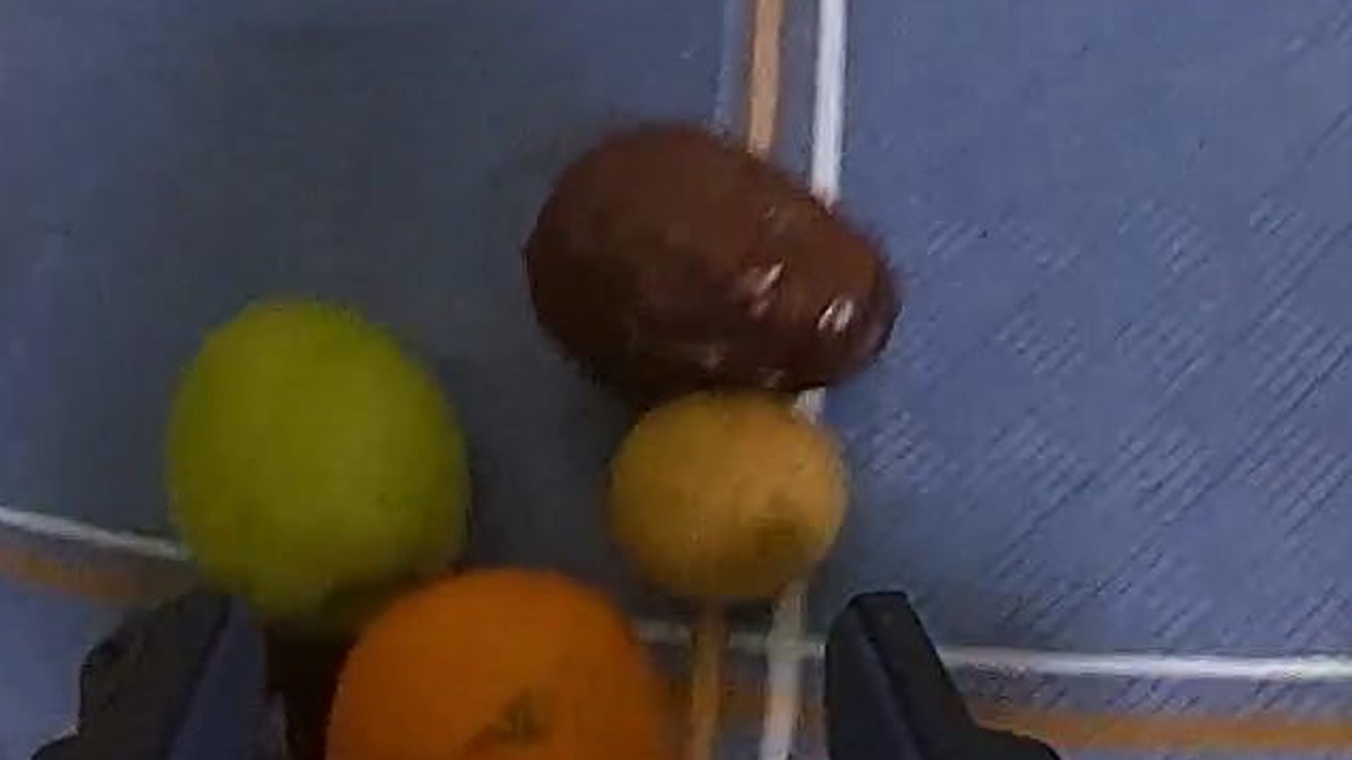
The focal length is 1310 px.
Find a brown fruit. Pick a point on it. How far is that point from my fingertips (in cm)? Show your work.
Where the fingertips would meet: pixel (540, 646), depth ~ 12.9 cm
Brown fruit: pixel (671, 260), depth ~ 14.9 cm
Ahead = object depth - fingertip depth = 14.9 - 12.9 = 2.0 cm
Right of the fingertips ~ 1.5 cm
Down from the fingertips ~ -4.0 cm
Straight-line distance = sqrt(ahead**2 + right**2 + down**2) = sqrt(2.0**2 + 1.5**2 + (-4.0)**2) = 4.7 cm
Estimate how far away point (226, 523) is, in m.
0.156
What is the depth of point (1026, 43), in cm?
16.9
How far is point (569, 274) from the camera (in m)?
0.156
